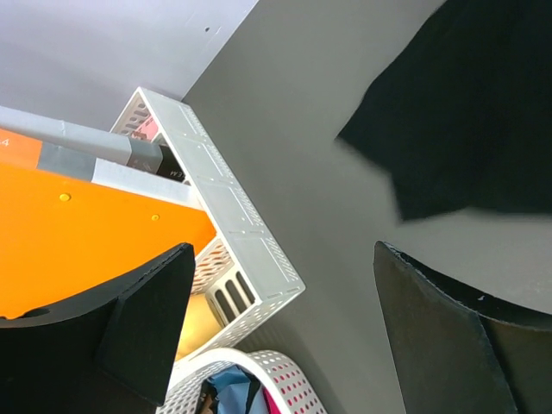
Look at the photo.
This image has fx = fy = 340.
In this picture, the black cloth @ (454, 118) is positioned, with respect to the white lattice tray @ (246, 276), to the right.
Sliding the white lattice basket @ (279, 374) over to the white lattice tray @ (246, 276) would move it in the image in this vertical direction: up.
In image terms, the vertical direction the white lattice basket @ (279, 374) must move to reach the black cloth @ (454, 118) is up.
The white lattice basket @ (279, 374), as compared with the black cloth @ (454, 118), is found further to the left in the image.
